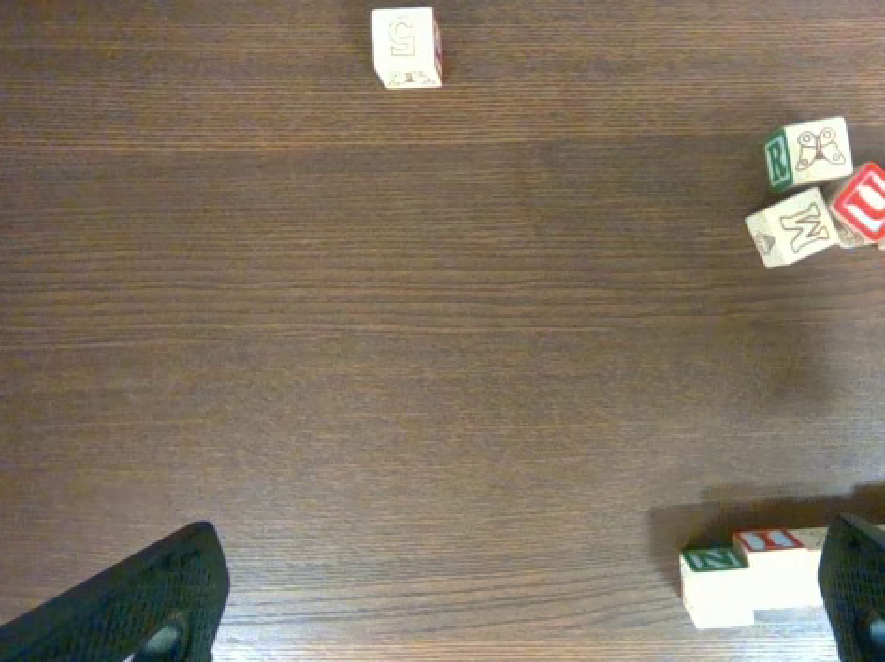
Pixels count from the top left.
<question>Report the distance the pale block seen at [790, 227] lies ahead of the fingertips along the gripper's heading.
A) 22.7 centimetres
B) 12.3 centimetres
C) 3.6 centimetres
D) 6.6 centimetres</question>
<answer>A</answer>
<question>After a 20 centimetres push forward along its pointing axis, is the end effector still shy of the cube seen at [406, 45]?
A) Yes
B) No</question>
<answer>A</answer>
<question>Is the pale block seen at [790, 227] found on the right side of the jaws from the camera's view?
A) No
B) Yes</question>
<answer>B</answer>
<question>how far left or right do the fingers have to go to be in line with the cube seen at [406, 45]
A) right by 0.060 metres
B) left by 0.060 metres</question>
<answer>B</answer>
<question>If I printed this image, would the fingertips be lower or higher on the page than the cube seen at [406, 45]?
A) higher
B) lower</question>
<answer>B</answer>
